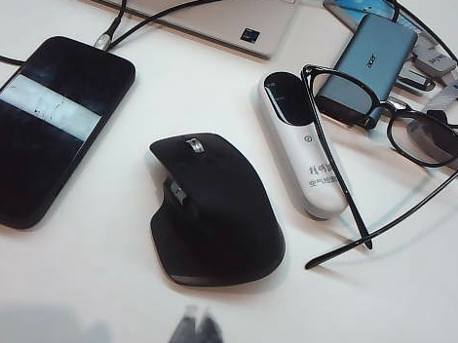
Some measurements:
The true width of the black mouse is 0.078 meters.
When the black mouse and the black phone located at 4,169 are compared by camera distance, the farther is the black phone.
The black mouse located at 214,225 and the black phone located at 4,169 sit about 0.153 meters from each other.
